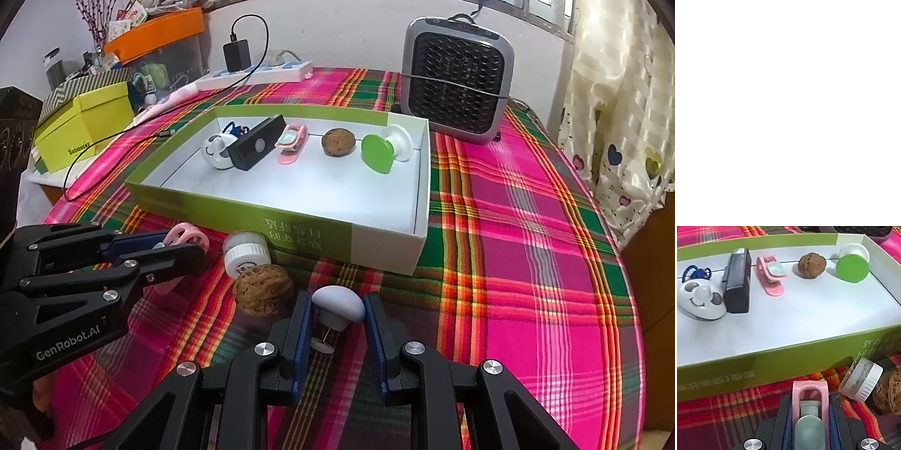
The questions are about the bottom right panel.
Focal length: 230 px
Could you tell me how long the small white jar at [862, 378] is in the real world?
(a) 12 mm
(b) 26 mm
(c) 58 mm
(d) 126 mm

b

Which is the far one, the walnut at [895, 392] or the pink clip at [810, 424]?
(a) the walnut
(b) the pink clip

a

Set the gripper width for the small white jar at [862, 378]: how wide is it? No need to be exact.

19 mm

